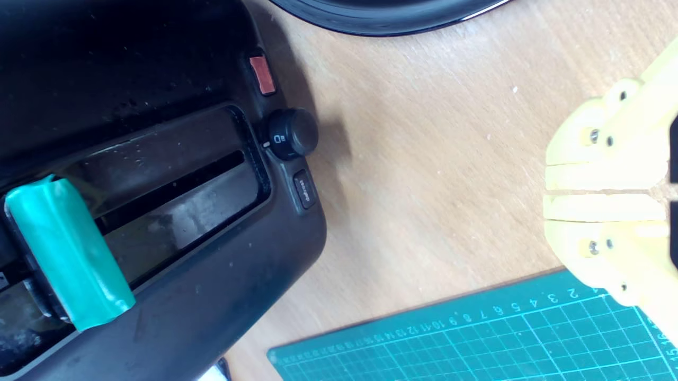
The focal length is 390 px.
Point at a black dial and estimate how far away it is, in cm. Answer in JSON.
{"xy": [292, 133], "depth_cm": 26.1}
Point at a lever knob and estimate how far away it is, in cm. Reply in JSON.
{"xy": [69, 249], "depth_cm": 14.3}
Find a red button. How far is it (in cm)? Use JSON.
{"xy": [261, 73], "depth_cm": 27.7}
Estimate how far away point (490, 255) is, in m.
0.292
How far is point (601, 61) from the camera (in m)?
0.212
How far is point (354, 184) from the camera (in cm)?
33.0
